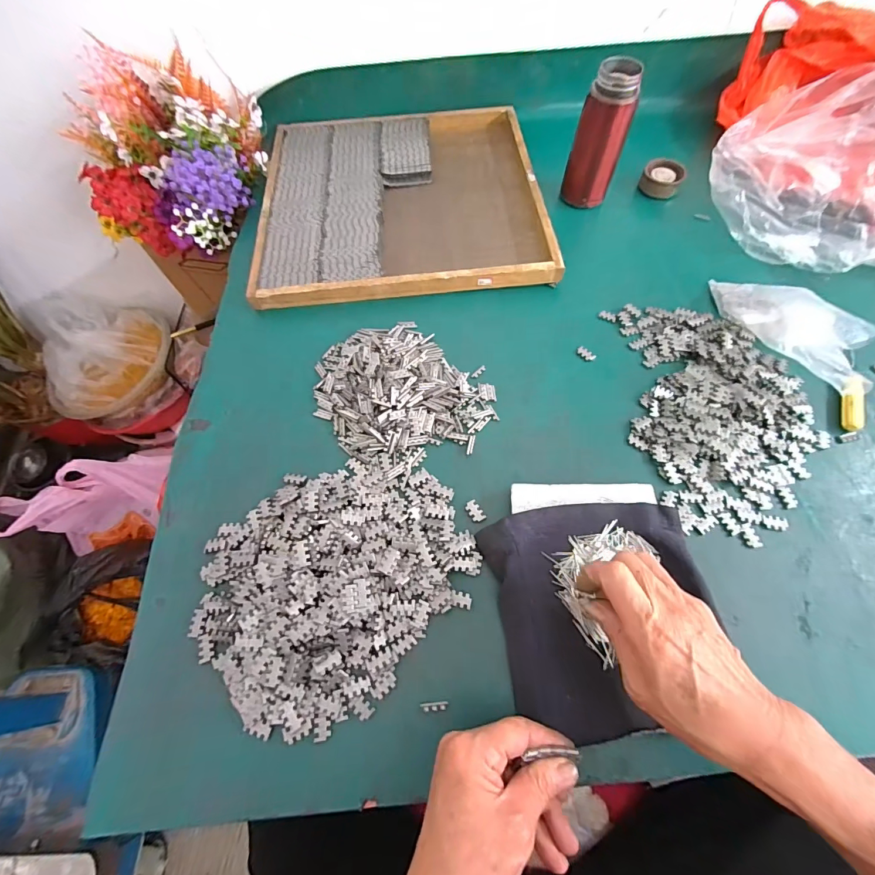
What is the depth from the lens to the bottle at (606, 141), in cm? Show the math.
Opposite edges: (628, 56), (574, 208)
True size across the line of sight ≈ 21.6 cm
Size in pixels = √((628 - 574)² + (208 - 56)²) = 161 px
Focal length ≈ 400 px
Distance = focal length · true size / size in pixels = 400 · 21.6 / 161 = 53.7 cm
